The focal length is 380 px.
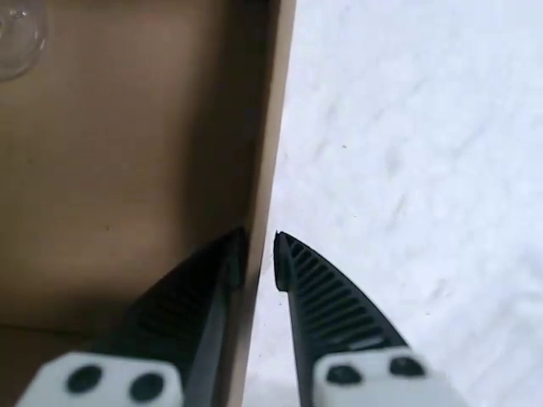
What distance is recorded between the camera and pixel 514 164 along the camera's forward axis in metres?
0.174

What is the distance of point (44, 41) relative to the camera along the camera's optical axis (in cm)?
15.5

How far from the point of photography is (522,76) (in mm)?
175

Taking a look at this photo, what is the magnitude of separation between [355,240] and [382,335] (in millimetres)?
87

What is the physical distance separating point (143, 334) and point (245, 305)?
43 mm

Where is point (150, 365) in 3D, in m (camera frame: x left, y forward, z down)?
(0.026, 0.077, 0.032)

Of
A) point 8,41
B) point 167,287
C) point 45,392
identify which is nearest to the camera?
point 45,392

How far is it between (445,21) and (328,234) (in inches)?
4.30

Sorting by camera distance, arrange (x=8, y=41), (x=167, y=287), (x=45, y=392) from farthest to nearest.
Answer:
(x=8, y=41)
(x=167, y=287)
(x=45, y=392)

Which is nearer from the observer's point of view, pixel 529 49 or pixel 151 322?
pixel 151 322

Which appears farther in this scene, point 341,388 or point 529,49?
point 529,49

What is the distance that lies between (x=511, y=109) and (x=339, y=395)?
0.159 metres

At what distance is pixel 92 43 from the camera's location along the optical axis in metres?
0.158

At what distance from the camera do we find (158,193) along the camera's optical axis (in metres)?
0.165

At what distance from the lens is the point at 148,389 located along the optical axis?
0.072 m

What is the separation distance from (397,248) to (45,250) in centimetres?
15.3

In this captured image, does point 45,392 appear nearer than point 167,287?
Yes

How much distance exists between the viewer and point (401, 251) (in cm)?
17.2

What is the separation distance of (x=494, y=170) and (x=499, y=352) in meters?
0.083

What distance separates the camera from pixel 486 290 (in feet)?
0.569

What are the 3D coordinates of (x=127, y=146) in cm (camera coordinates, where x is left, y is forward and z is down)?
(6.5, 16.4, -2.5)

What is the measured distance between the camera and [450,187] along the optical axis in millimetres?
172

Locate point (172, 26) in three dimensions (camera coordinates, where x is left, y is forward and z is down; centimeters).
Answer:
(4.5, 16.1, -7.4)
